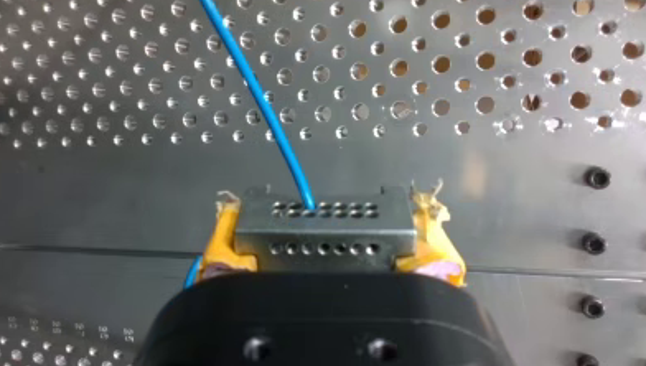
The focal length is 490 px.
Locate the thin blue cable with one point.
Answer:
[256,88]

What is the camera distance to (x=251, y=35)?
0.870 feet

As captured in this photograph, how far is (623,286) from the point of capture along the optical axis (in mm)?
227

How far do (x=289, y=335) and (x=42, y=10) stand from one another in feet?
1.009

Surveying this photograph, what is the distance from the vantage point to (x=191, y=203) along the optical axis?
0.955 feet

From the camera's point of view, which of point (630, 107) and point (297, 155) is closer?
point (630, 107)

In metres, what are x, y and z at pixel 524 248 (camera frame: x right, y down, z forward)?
(0.097, 0.031, 0.238)

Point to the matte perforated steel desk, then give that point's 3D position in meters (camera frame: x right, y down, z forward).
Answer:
(510, 38), at (0.086, -0.066, 0.228)

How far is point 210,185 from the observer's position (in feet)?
0.936

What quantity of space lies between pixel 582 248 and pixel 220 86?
0.664 feet

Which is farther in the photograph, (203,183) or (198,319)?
(203,183)

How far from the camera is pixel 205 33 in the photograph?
0.271 metres

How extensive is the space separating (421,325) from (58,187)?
30.7 centimetres

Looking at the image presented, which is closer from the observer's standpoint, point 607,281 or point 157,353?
point 157,353

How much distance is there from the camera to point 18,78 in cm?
31.5

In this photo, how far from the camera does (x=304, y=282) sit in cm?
8.5

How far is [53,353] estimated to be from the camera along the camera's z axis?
0.343m

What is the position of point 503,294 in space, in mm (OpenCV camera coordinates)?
(89, 55, 244)

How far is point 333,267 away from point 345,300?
0.040 m
